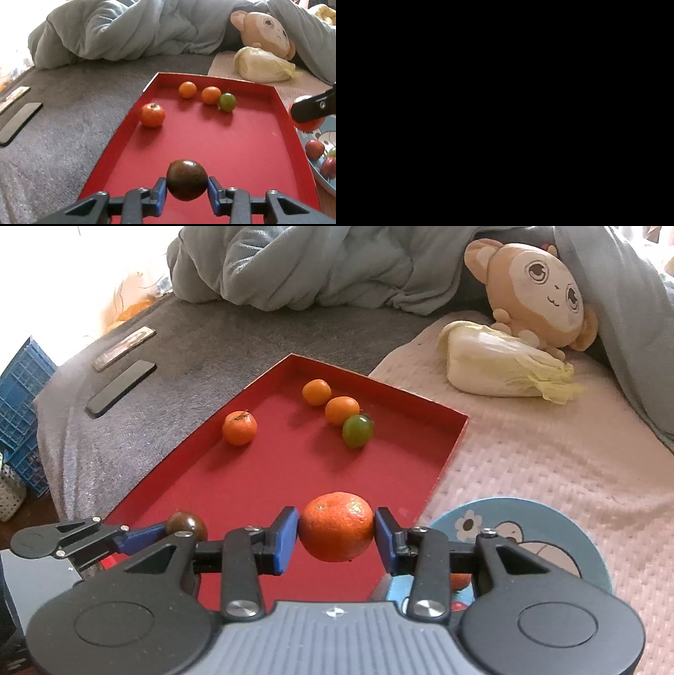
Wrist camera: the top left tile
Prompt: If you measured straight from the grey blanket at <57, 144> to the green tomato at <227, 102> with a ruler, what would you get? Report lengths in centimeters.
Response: Around 28.6cm, point to point.

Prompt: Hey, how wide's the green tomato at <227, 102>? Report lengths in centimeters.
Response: 3.0cm or so.

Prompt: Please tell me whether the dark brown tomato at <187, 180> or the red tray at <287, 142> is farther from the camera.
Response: The red tray is the more distant one.

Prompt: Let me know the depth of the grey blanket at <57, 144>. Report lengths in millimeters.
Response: Its depth is about 246mm.

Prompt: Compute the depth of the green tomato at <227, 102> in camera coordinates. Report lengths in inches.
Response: The green tomato at <227, 102> sits about 11.8in away.

